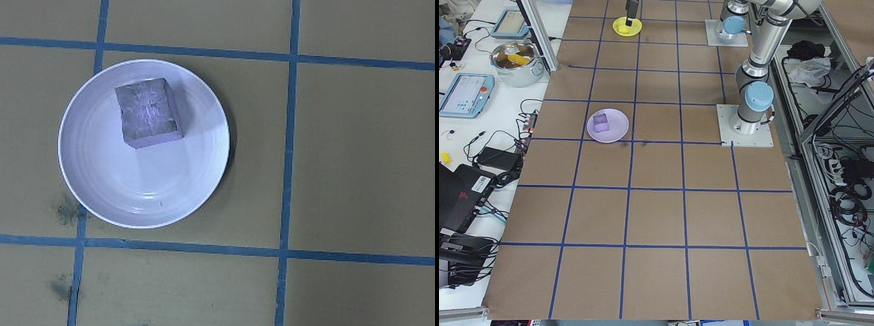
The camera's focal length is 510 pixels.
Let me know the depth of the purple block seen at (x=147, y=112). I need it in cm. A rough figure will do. The purple block seen at (x=147, y=112) appears at a camera distance of 56 cm.
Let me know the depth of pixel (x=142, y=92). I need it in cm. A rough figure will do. Pixel (x=142, y=92) appears at a camera distance of 56 cm.
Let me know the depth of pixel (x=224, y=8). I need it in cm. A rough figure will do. Pixel (x=224, y=8) appears at a camera distance of 64 cm.
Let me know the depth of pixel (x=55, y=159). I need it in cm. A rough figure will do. Pixel (x=55, y=159) appears at a camera distance of 64 cm.
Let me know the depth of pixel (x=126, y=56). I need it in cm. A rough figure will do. Pixel (x=126, y=56) appears at a camera distance of 64 cm.
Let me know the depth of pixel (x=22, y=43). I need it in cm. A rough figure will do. Pixel (x=22, y=43) appears at a camera distance of 66 cm.
